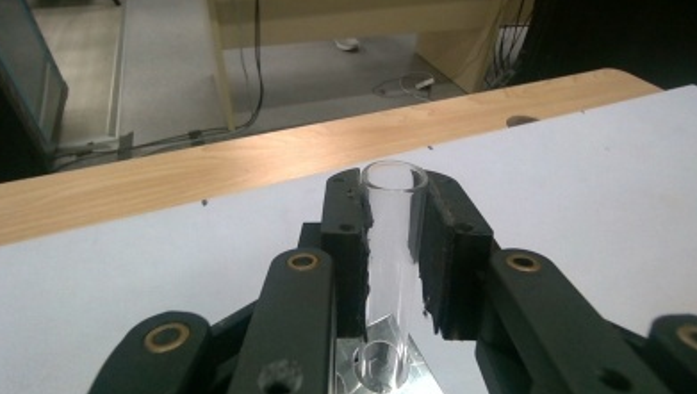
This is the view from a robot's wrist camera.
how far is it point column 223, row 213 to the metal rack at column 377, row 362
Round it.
Estimated: 21 centimeters.

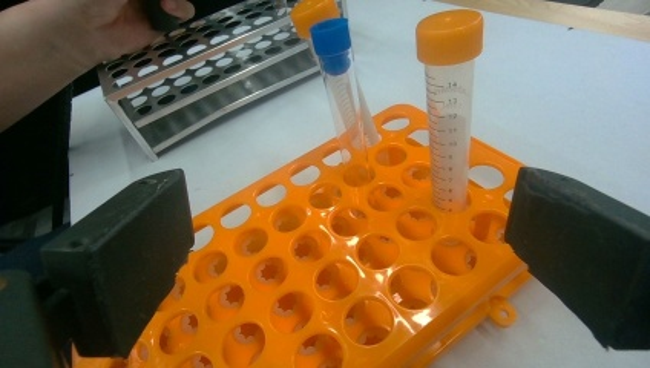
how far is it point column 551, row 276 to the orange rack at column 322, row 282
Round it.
Estimated: 9 centimeters.

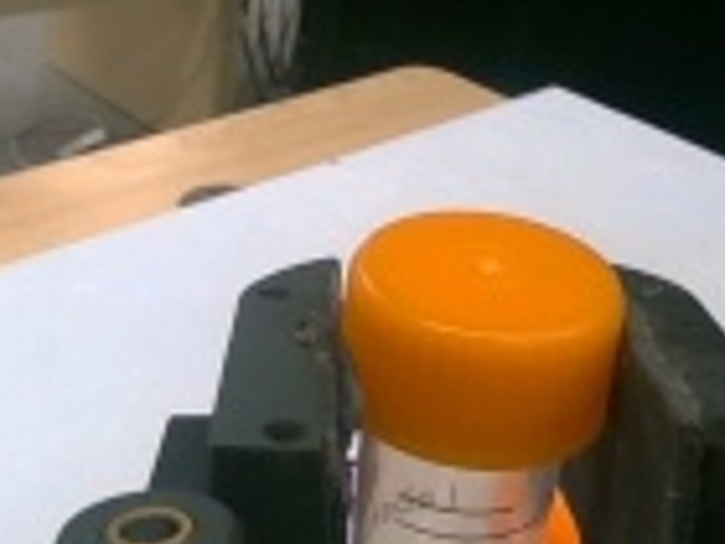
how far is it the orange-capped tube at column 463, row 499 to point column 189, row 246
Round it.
Estimated: 39 centimeters.

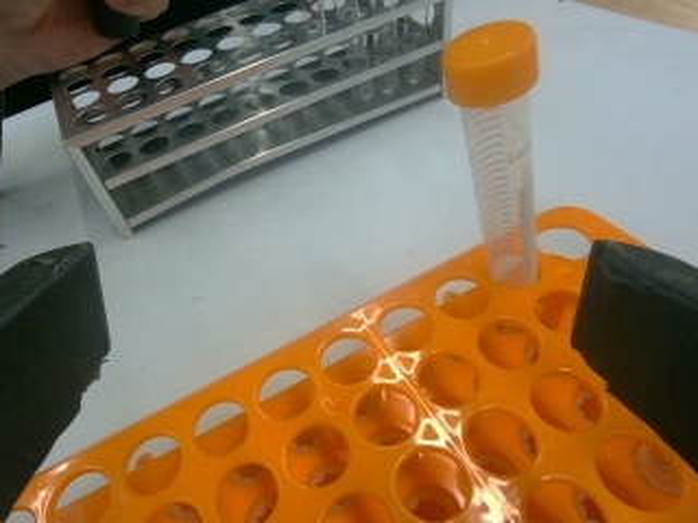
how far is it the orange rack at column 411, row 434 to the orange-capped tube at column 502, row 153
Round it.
Estimated: 8 centimeters.

